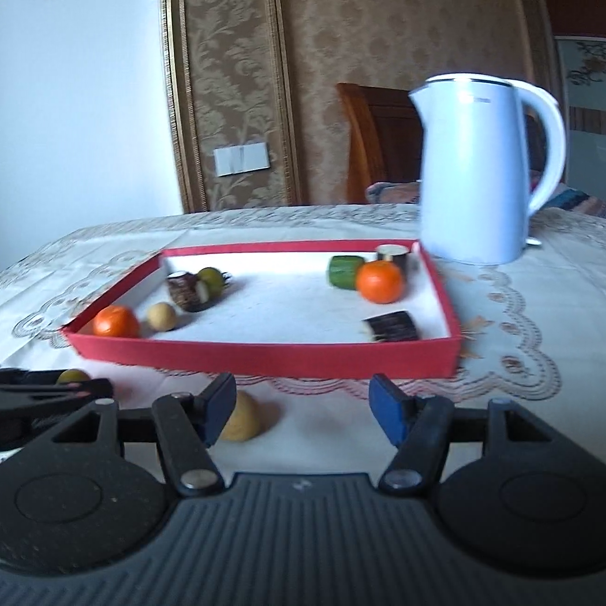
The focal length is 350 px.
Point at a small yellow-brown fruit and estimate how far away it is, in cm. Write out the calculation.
Position in the image: (160, 316)
Endpoints: (158, 302), (164, 331)
Size in pixels = sqrt((164 - 158)^2 + (331 - 302)^2) = 30 px
Actual size ≈ 2.7 cm
Distance from the camera = focal length * actual size / size in pixels = 350 * 2.7 / 30 = 31.5 cm
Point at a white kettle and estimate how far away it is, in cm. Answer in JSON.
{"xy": [478, 205], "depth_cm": 37.2}
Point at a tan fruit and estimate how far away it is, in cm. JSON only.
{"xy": [243, 426], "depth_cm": 18.7}
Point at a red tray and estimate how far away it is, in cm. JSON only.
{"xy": [427, 358], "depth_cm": 21.5}
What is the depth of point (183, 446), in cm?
6.7
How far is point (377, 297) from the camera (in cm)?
31.1
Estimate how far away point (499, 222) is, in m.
0.372
